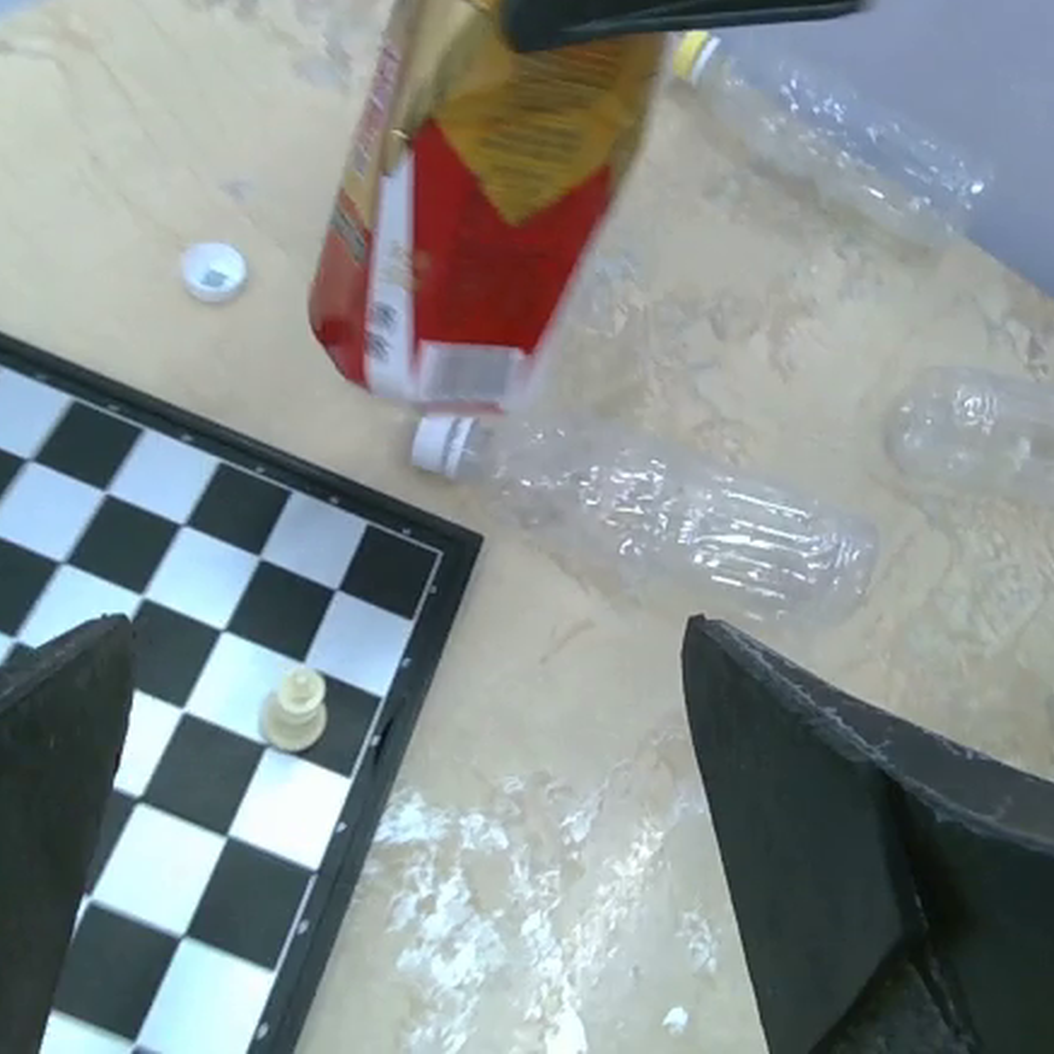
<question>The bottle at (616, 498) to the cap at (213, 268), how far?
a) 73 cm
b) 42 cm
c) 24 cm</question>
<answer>c)</answer>
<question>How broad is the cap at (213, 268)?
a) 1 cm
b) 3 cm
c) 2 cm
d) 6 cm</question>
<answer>b)</answer>
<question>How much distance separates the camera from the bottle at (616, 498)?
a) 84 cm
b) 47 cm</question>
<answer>b)</answer>
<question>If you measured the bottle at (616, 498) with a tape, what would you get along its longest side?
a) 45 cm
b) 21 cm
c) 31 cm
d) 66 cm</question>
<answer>b)</answer>
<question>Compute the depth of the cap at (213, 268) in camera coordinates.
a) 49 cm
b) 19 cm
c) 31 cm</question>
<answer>a)</answer>
